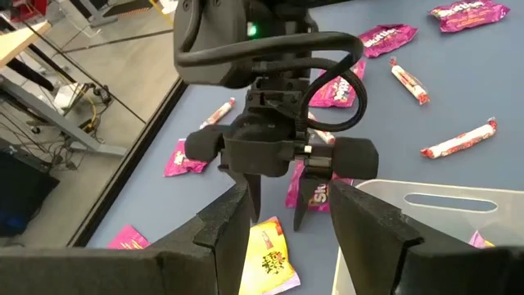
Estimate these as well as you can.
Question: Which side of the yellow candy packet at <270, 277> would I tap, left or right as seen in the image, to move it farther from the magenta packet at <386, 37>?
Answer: right

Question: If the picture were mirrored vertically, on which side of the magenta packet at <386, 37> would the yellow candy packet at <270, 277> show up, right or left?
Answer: left

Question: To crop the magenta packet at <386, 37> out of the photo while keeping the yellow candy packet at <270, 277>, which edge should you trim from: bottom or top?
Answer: top

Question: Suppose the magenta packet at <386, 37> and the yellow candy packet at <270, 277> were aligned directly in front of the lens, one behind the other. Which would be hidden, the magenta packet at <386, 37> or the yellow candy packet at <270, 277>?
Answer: the magenta packet

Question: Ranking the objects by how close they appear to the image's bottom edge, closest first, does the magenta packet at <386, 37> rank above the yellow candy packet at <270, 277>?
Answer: no

